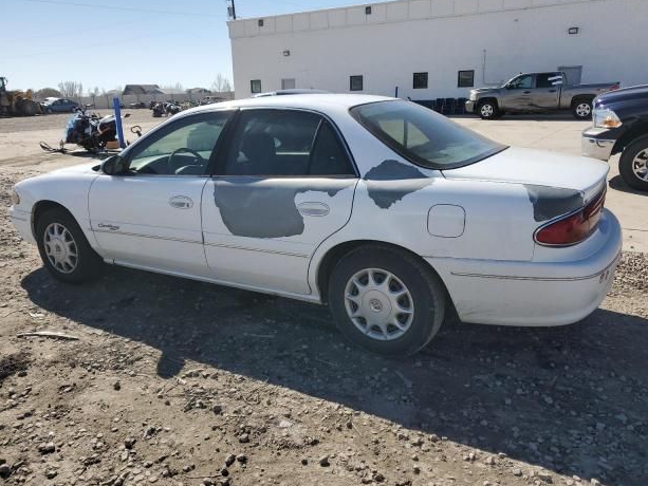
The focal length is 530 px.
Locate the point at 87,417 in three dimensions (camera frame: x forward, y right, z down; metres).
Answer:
(2.79, -1.26, 0.93)

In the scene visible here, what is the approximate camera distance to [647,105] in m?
6.82

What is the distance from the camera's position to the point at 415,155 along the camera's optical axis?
3.13 meters

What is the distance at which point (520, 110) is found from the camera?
20.6 meters

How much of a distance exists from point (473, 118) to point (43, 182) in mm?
20746

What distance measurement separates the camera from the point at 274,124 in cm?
352

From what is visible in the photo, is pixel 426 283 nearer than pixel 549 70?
Yes

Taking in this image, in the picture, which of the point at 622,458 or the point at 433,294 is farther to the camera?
the point at 433,294

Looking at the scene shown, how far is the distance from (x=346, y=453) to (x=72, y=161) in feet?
40.0

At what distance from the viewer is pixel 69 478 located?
2.37 m

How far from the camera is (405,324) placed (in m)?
3.15

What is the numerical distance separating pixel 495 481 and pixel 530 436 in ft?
1.26

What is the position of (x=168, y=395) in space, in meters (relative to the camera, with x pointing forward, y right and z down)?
(2.98, -0.88, 0.86)

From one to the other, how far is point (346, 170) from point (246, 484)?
178 centimetres

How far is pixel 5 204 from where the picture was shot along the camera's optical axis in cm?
791

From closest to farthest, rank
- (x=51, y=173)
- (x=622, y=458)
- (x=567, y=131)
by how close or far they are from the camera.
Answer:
(x=622, y=458) → (x=51, y=173) → (x=567, y=131)

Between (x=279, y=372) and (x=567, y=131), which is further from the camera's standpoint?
(x=567, y=131)

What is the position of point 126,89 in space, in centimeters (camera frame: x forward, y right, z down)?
(6318, -2378, -1850)

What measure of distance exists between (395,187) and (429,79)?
2581 centimetres

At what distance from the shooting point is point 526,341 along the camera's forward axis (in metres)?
3.43

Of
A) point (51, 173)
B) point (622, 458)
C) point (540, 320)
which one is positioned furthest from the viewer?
point (51, 173)

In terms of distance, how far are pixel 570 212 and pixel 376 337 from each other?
1.31 metres

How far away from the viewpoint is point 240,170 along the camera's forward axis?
355 centimetres
